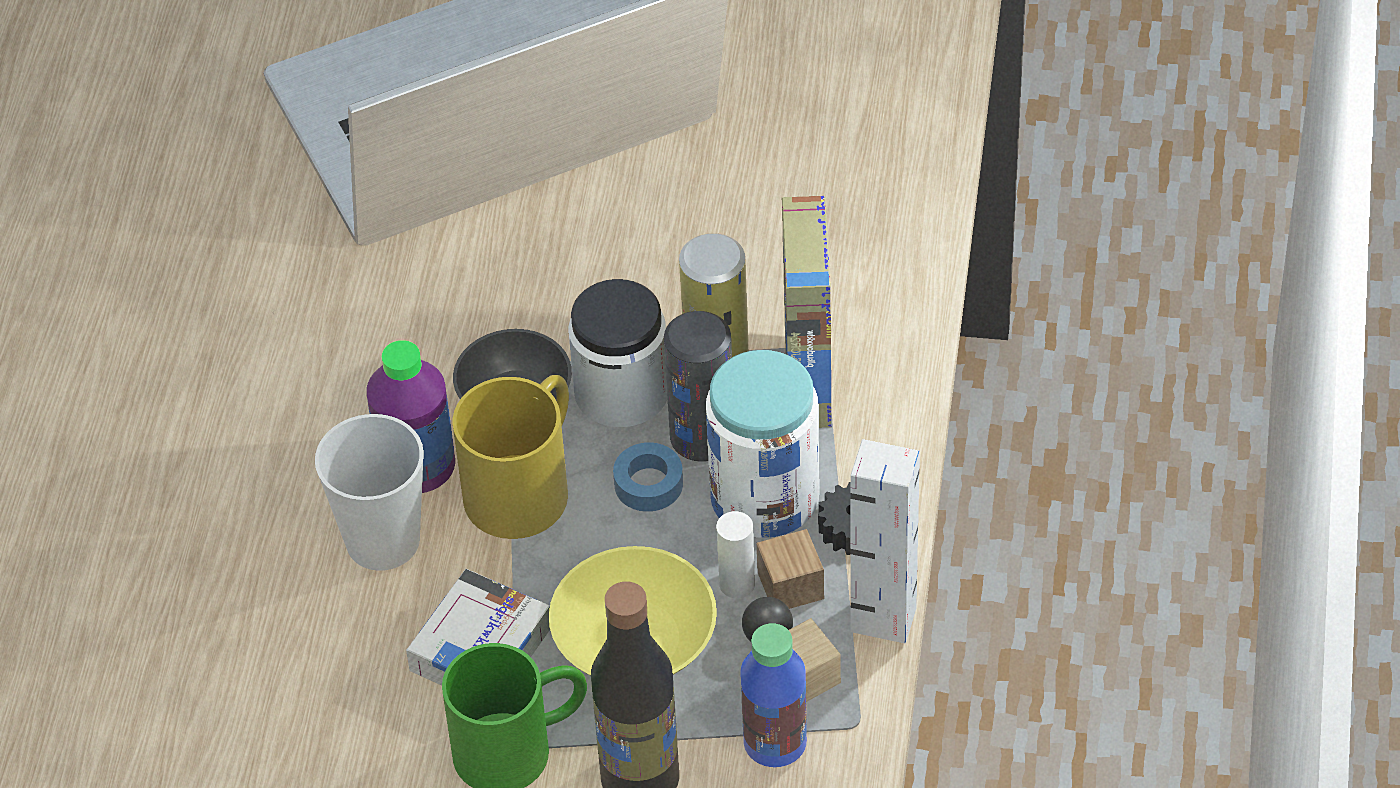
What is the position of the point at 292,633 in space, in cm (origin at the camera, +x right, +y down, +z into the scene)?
(-32.0, 18.8, 297.2)

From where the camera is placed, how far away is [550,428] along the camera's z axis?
3016mm

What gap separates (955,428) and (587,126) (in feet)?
3.116

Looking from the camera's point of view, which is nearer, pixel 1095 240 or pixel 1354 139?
pixel 1354 139

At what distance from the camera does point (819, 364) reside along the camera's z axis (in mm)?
3016

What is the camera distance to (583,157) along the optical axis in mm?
3259

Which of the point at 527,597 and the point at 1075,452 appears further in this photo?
the point at 1075,452

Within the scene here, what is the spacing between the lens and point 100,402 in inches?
123.02

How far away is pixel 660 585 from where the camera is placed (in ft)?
9.741

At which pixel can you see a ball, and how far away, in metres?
[765,615], 2.917 metres

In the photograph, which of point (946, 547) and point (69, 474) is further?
point (946, 547)

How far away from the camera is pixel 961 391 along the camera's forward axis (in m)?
4.083

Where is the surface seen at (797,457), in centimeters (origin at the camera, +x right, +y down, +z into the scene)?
(7.6, 4.9, 293.9)

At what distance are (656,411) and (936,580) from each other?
2.974ft

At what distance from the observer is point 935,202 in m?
3.233

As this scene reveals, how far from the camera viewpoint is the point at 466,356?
3.105 m

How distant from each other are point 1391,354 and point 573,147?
1.224m

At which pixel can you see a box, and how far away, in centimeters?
(476,624), 293.2 centimeters

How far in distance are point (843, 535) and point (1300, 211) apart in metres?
0.913
